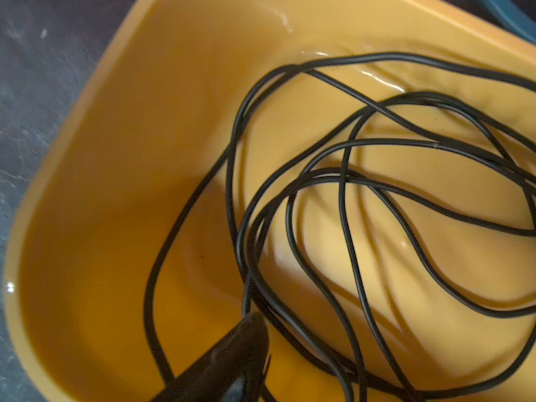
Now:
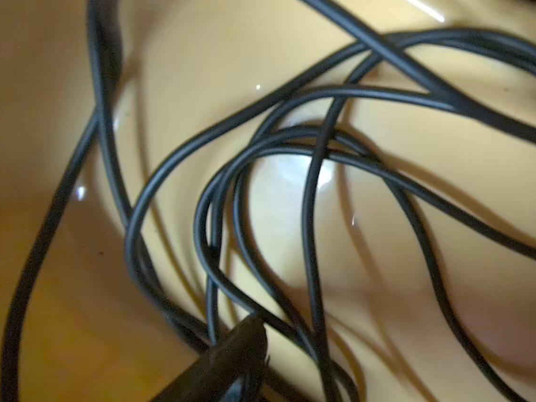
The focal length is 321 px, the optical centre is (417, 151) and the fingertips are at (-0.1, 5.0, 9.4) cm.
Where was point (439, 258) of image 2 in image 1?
[416, 230]
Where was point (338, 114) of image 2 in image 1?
[349, 156]
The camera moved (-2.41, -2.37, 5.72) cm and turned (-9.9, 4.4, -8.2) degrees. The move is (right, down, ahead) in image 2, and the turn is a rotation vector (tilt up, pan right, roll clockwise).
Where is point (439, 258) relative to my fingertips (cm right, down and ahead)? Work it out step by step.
Match in image 1: (416, 230)
Lens distortion: small
Corrected for the turn = (416, 230) rotated by (9.9, -4.4, 8.2) degrees = (385, 171)
Parallax in y = 171 - 258 = -87 px
Pixels from centre = 171 - 151 = 20 px
Depth = (focal length · move down - pixels from centre · move ahead) / parallax = (321 · (-2.37) - 20 · 5.72) / (-87) = (-760.77 - 114.4) / (-87) = -875.17 / (-87) = 10.1 cm
Right of the camera ≈ 0.7 cm
Down from the camera ≈ 3.2 cm
From the fingertips = (right, down, depth) - fingertips = (0.7, 3.2, 10.1) - (-0.1, 5.0, 9.4) = (0.8, -1.8, 0.7) cm
Is that point where the fingertips would close? maybe
